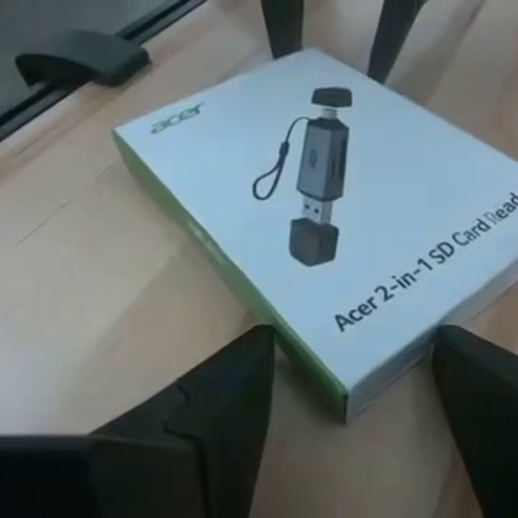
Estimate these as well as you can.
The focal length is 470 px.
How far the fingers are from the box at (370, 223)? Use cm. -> 3.1 cm
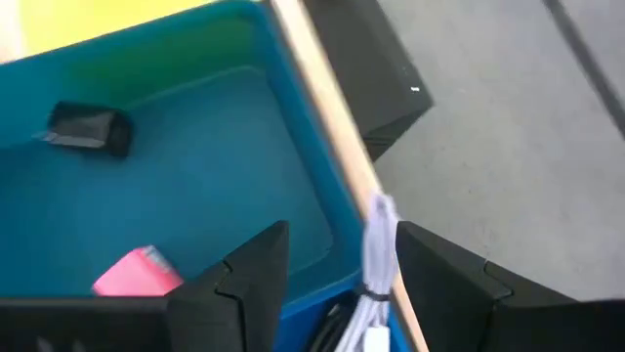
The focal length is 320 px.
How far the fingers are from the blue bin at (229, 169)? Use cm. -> 15.3 cm
